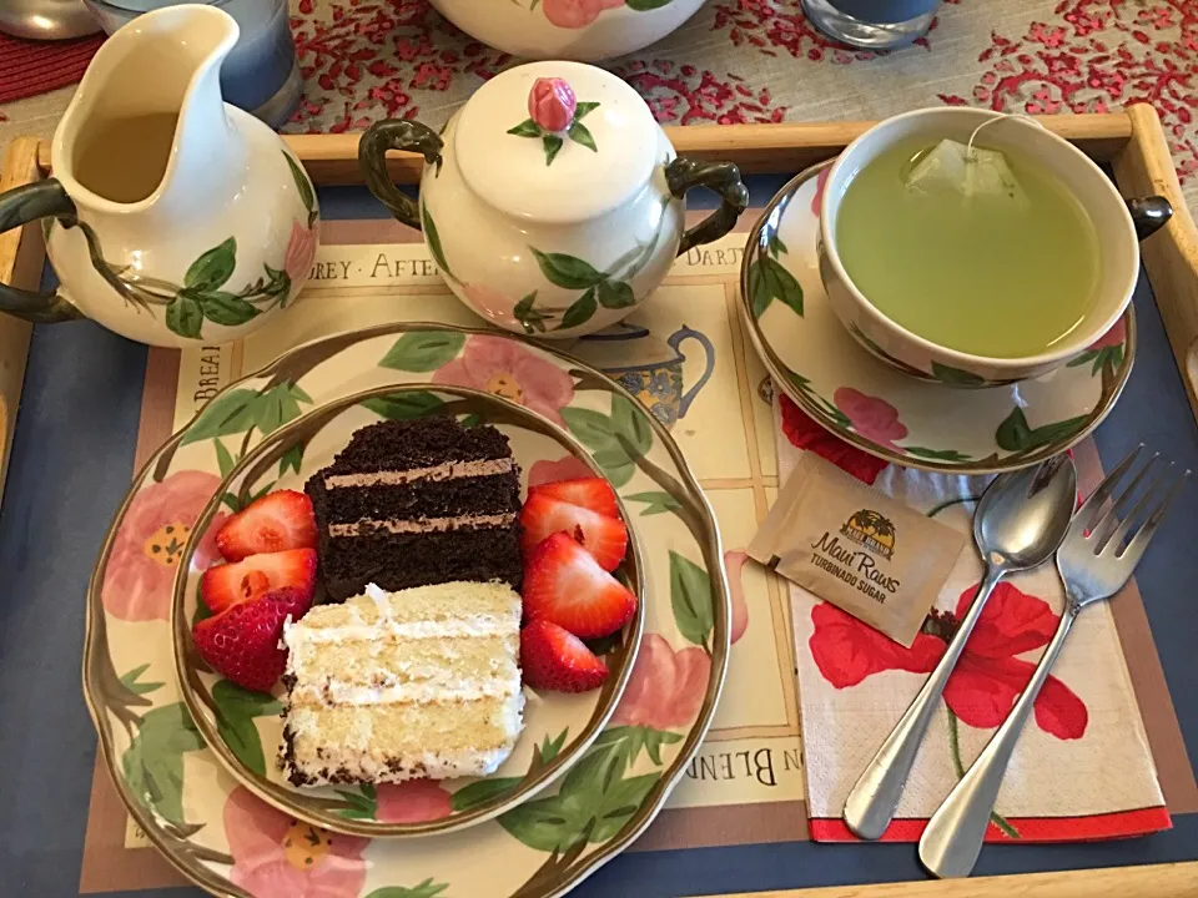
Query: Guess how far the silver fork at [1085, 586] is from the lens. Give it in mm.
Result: 511 millimetres
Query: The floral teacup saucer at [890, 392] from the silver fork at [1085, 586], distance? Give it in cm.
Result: 9.7 centimetres
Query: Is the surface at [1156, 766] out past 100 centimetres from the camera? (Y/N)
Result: N
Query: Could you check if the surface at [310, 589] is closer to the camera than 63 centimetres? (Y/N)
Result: Y
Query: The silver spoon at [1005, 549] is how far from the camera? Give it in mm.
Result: 515 millimetres
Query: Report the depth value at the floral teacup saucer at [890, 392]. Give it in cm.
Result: 52.4 centimetres
